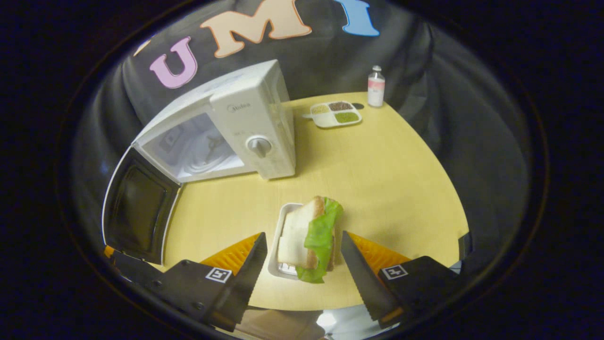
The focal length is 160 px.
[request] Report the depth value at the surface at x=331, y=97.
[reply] 56.6 cm.
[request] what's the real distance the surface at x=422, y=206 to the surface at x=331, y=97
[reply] 56.8 cm.
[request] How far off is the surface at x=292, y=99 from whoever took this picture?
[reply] 59.5 cm.
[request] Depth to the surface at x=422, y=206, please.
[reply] 24.4 cm.
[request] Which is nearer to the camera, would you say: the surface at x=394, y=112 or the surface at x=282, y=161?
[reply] The surface at x=282, y=161.
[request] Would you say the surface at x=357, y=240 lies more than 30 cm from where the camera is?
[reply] No.
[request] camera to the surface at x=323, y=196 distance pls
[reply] 31.2 cm.
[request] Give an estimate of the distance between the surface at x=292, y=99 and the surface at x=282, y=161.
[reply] 45.2 cm.
